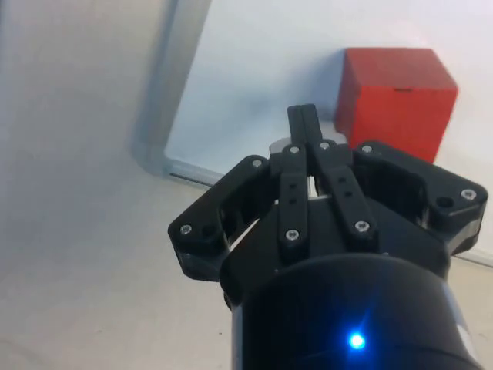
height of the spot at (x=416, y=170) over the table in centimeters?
Approximately 12.9 cm
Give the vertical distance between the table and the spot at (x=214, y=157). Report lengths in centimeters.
Approximately 0.0 cm
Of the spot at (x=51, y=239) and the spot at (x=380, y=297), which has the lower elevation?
The spot at (x=51, y=239)
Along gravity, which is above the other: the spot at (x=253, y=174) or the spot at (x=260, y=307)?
The spot at (x=260, y=307)
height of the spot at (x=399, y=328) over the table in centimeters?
Approximately 20.5 cm
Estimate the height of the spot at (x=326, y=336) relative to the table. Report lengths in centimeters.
Approximately 20.5 cm
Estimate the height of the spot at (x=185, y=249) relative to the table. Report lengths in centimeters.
Approximately 15.3 cm
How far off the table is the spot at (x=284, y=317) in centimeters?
Approximately 19.7 cm
